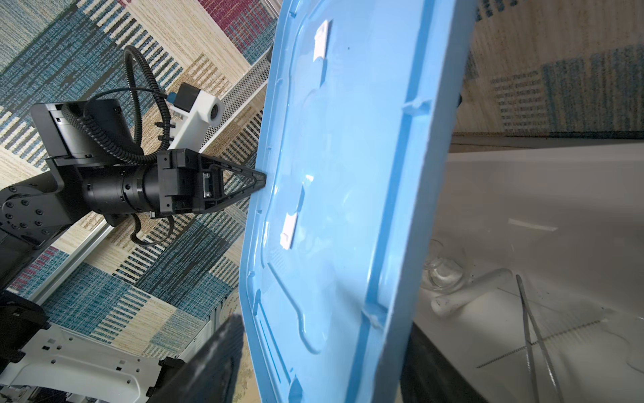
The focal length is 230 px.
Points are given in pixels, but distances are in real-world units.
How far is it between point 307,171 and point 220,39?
63.4 cm

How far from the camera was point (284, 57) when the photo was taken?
0.869 feet

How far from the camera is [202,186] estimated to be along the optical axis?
262 mm

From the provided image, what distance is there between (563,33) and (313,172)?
368 mm

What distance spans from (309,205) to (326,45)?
11.1 centimetres

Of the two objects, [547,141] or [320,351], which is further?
[547,141]

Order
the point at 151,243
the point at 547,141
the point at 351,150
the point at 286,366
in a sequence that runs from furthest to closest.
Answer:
the point at 151,243, the point at 547,141, the point at 286,366, the point at 351,150

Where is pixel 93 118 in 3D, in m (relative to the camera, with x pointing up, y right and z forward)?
(0.076, -0.229, 0.229)

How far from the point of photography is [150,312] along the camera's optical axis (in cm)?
70.0

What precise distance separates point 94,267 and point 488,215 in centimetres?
89.5

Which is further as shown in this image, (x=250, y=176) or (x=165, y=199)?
(x=250, y=176)

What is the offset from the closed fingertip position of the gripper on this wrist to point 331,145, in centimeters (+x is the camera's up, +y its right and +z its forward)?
(8.1, 0.9, 4.5)

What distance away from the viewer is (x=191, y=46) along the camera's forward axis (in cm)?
58.9

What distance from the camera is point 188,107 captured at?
270 millimetres

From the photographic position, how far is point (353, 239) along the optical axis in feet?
0.340

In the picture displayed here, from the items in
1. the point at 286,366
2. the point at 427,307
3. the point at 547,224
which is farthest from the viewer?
the point at 427,307

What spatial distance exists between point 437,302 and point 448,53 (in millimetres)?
308

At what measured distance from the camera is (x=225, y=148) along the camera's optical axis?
67.4cm

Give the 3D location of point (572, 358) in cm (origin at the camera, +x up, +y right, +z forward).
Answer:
(-13.6, 23.1, 20.6)

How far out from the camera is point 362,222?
9.8cm

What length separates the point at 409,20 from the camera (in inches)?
3.20

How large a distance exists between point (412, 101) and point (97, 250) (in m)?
0.846

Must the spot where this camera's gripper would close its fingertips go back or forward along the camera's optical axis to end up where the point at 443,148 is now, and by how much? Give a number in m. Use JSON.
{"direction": "back", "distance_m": 0.027}

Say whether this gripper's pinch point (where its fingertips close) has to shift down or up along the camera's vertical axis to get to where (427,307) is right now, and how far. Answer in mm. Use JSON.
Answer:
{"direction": "down", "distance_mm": 92}

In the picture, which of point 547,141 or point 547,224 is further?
point 547,141

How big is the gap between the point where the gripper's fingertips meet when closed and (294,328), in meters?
0.065

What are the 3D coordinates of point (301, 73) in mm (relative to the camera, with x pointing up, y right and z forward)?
(110, -16, 212)
